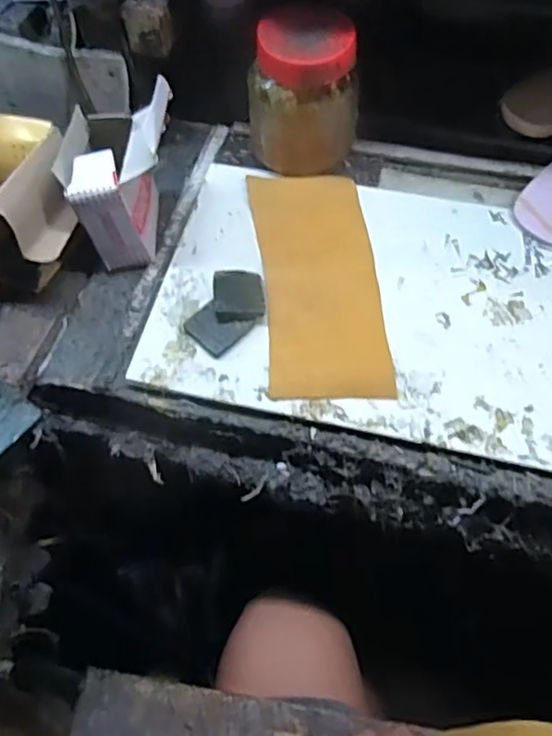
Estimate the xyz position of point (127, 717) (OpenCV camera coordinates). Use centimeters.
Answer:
(-10.3, 23.6, 48.0)

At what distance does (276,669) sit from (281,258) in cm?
31.4

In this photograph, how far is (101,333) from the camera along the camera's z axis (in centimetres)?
46.2

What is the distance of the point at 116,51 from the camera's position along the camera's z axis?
0.460 metres

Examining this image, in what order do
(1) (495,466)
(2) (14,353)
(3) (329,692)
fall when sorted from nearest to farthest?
(1) (495,466) → (2) (14,353) → (3) (329,692)

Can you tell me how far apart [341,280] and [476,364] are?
107 millimetres

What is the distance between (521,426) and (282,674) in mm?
270

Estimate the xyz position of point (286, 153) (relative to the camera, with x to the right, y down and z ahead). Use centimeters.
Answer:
(0.8, -16.8, 48.9)

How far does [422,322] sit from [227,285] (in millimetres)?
136

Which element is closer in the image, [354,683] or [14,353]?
[14,353]

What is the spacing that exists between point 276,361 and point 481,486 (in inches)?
5.77

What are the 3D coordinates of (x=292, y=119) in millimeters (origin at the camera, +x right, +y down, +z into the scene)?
(12, -180, 450)

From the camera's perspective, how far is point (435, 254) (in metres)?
0.472

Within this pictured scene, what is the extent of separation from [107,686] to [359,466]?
24.6cm

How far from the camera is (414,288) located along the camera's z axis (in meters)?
0.459

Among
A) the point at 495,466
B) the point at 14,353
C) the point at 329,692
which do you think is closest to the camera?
the point at 495,466

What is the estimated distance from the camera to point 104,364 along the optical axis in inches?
17.59

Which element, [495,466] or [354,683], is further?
[354,683]

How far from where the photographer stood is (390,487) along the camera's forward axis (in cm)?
42.4

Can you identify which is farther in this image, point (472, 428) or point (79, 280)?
point (79, 280)

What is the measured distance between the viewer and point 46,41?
0.455 m

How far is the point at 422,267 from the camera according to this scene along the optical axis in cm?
46.7

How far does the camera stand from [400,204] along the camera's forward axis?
0.496m
